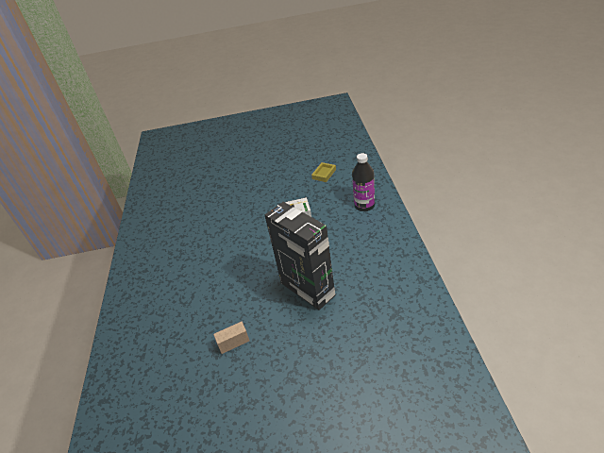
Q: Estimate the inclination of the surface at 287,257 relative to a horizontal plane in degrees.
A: about 90 degrees
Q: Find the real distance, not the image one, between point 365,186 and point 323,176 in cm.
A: about 24 cm
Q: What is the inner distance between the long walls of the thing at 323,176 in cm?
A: about 4 cm
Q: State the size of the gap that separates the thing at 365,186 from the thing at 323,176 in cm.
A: about 15 cm
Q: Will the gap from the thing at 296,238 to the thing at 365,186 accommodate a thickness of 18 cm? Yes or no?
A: yes
